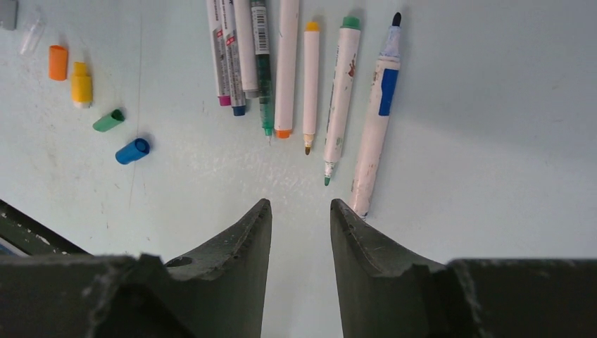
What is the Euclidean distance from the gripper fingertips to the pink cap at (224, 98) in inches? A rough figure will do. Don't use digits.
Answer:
Five inches
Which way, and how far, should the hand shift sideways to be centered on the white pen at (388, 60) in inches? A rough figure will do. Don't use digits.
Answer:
Two inches right
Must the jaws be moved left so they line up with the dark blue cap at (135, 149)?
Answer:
Yep
